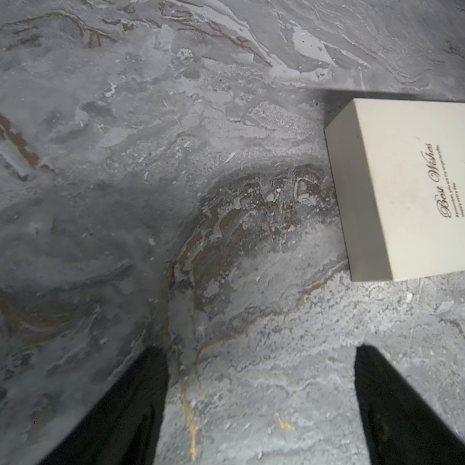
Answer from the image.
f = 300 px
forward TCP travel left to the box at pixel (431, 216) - 7.5 cm
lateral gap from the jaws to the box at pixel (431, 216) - 8.8 cm right
